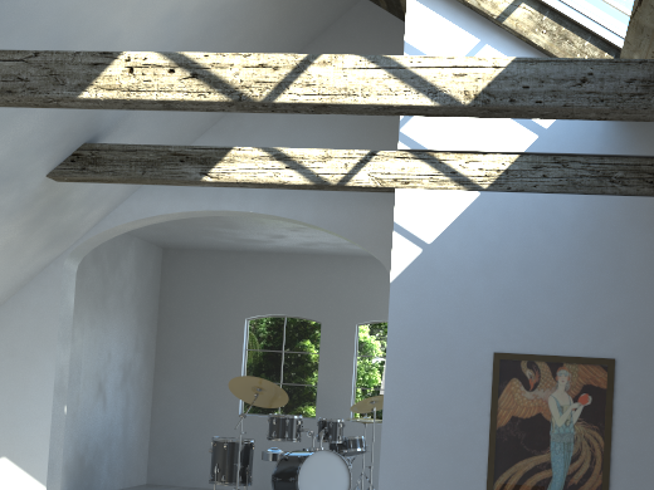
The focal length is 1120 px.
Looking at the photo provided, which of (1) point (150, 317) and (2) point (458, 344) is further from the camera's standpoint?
(1) point (150, 317)

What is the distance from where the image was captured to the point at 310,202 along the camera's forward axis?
8493 millimetres

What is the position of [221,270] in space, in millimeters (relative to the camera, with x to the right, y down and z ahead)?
(-1300, 327, 13928)

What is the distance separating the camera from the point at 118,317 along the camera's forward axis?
12.7m

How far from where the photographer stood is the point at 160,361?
13905 millimetres

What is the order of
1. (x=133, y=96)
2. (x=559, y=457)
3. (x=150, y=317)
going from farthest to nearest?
1. (x=150, y=317)
2. (x=559, y=457)
3. (x=133, y=96)

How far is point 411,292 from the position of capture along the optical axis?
22.9ft

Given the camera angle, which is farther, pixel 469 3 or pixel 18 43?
pixel 469 3

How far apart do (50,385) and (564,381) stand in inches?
161

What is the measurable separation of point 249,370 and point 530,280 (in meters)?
7.41

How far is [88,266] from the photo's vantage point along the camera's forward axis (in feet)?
38.9

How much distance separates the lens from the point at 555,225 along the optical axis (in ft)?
22.5

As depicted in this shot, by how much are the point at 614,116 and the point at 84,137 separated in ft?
12.4

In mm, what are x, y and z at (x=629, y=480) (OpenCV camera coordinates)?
(1822, 1418, 6567)

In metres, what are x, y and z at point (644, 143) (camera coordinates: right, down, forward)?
(1.95, -0.62, 6.84)

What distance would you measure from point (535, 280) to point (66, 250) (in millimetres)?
3847

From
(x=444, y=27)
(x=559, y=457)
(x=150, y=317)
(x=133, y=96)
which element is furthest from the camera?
(x=150, y=317)

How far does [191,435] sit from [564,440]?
25.5 feet

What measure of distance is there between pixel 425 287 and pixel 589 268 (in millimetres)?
1012

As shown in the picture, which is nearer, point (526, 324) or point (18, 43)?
point (18, 43)

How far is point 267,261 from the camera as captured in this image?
45.4 feet

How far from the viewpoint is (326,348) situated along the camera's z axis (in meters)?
13.5

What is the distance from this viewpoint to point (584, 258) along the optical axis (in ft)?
22.3
